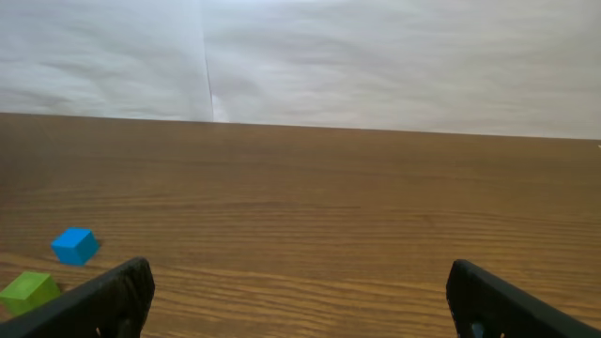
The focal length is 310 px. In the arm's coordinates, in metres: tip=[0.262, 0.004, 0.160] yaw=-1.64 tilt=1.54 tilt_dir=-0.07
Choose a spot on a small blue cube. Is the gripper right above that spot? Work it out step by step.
Small blue cube: at (76, 245)
Spot straight below the gripper: below the picture
Error right in the picture ≈ -0.226 m
Error up in the picture ≈ 0.153 m
Picture right, in the arm's axes = (cos(yaw), sin(yaw)) = (cos(-1.64), sin(-1.64)) = (-0.069, -0.998)
Picture up, in the arm's axes = (-sin(yaw), cos(yaw)) = (0.998, -0.069)
Move = error right × picture right + error up × picture up = -0.226 × (-0.069, -0.998) + 0.153 × (0.998, -0.069) = (0.168, 0.215) m
New position = tip + move = (0.262, 0.004) + (0.168, 0.215) = (0.430, 0.219) m
Length of the move = √(0.168² + 0.215²) = 0.273 m
Lined up (within 0.02 m)? 0.273 ≥ 0.02, so no
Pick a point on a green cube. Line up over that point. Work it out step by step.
Green cube: at (32, 289)
Spot straight below the gripper: below the picture
Error right in the picture ≈ -0.228 m
Error up in the picture ≈ 0.098 m
Picture right, in the arm's axes = (cos(yaw), sin(yaw)) = (cos(-1.64), sin(-1.64)) = (-0.069, -0.998)
Picture up, in the arm's axes = (-sin(yaw), cos(yaw)) = (0.998, -0.069)
Move = error right × picture right + error up × picture up = -0.228 × (-0.069, -0.998) + 0.098 × (0.998, -0.069) = (0.114, 0.221) m
New position = tip + move = (0.262, 0.004) + (0.114, 0.221) = (0.376, 0.225) m
Length of the move = √(0.114² + 0.221²) = 0.249 m
Lined up to begin with (within 0.02 m)? 0.249 ≥ 0.02, so no
